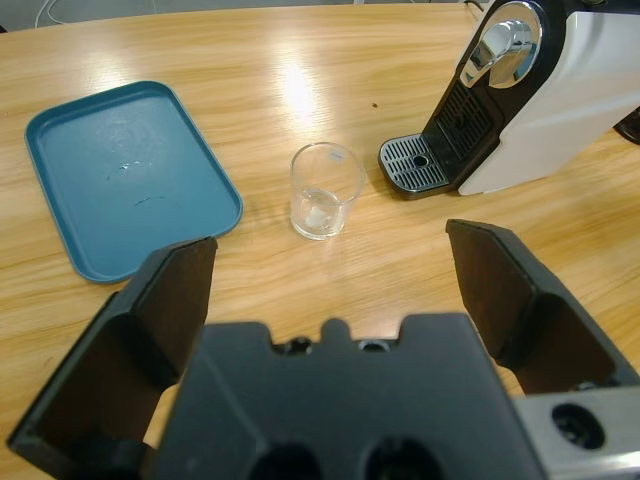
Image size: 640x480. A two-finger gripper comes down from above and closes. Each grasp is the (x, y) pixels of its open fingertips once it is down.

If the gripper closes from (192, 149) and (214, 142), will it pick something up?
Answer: Yes

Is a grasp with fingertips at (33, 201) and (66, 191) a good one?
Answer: Yes

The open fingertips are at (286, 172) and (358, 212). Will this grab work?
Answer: Yes

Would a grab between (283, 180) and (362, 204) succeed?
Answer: Yes

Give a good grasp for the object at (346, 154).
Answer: [[282, 177], [366, 200]]

